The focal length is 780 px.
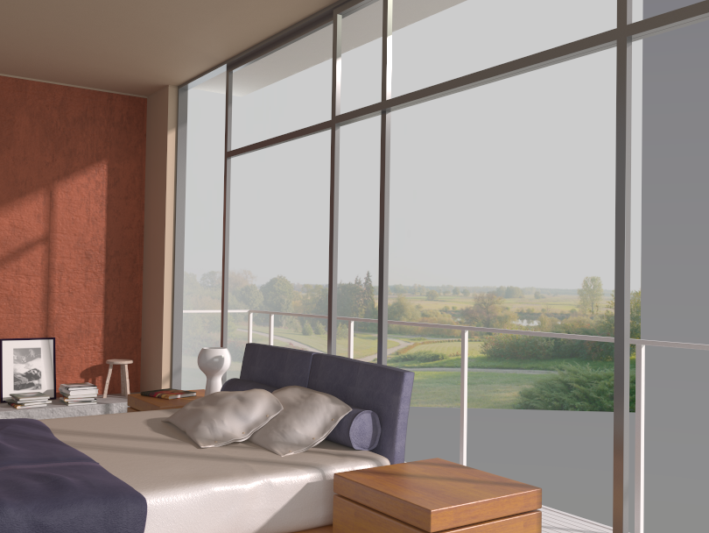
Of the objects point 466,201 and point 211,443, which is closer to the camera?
point 211,443

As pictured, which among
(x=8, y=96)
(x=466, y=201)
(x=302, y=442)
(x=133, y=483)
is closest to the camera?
(x=133, y=483)

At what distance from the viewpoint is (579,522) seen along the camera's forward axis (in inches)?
165

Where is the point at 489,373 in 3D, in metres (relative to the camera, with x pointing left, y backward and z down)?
(-4.12, -23.53, 3.26)

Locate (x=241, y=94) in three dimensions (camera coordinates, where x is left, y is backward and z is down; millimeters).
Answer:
(1090, -7500, -1656)

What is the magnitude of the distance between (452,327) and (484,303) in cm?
1875

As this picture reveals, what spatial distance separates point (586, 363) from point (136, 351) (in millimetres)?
18255

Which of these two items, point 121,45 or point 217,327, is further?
point 217,327

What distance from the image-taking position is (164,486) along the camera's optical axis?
2.96m

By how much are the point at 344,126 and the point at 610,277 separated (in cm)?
934

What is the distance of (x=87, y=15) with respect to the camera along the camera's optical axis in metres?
5.36

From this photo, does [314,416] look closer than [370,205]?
Yes

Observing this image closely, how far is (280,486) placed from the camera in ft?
10.4

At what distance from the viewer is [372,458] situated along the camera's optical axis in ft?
11.5

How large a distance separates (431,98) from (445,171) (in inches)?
779

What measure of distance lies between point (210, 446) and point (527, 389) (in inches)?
819

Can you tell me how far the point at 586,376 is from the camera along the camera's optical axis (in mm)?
23243

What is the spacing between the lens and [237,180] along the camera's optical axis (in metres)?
24.4

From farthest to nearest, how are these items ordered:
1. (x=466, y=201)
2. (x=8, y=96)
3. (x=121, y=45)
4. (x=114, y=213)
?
(x=466, y=201)
(x=114, y=213)
(x=8, y=96)
(x=121, y=45)

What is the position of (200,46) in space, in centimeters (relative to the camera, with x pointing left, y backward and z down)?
(118, -599, -169)

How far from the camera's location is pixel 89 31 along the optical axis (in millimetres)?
5717

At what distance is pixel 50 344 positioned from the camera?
7122 mm

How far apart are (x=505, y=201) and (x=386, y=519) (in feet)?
70.2
